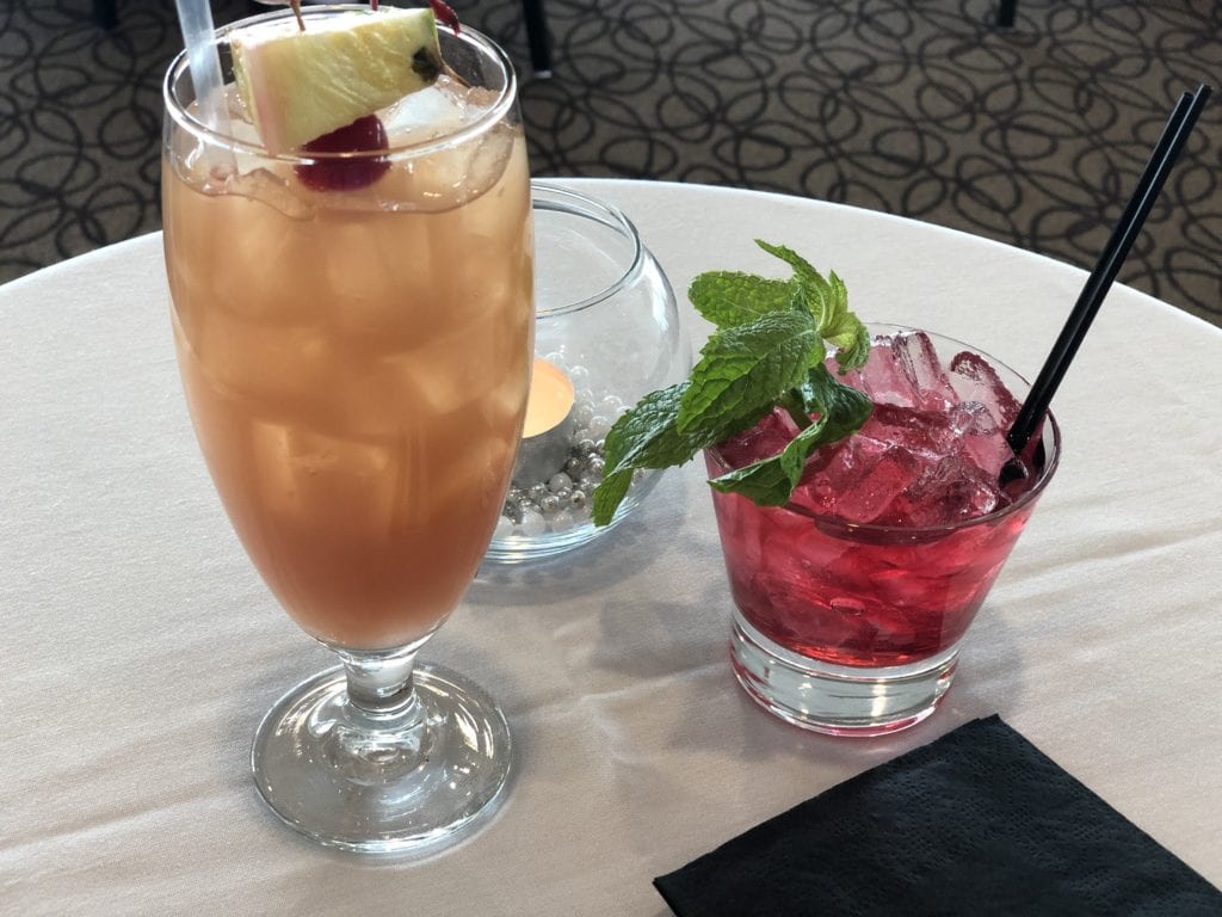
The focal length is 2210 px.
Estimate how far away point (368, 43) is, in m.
0.48
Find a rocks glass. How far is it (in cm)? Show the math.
Location: (870, 578)
Edges: (764, 707), (1024, 385)
Apparent size = √((1024 − 764)² + (707 − 385)²) = 414 px
True size ≈ 10.8 cm
Depth = focal length × true size / apparent size = 2210 × 10.8 / 414 = 57.7 cm
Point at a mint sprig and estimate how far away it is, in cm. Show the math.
Location: (750, 385)
Edges: (596, 518), (847, 296)
Apparent size = √((847 − 596)² + (518 − 296)²) = 335 px
True size ≈ 8.5 cm
Depth = focal length × true size / apparent size = 2210 × 8.5 / 335 = 56.1 cm
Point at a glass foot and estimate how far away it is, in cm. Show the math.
Location: (383, 763)
Edges: (253, 765), (507, 761)
Apparent size = √((507 − 253)² + (765 − 761)²) = 254 px
True size ≈ 6.7 cm
Depth = focal length × true size / apparent size = 2210 × 6.7 / 254 = 58.3 cm
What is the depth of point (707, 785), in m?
0.57
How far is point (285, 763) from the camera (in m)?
0.58
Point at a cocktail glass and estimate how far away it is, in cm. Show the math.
Location: (364, 423)
Edges: (327, 7), (383, 851)
Apparent size = √((383 − 327)² + (851 − 7)²) = 846 px
True size ≈ 19.7 cm
Depth = focal length × true size / apparent size = 2210 × 19.7 / 846 = 51.5 cm
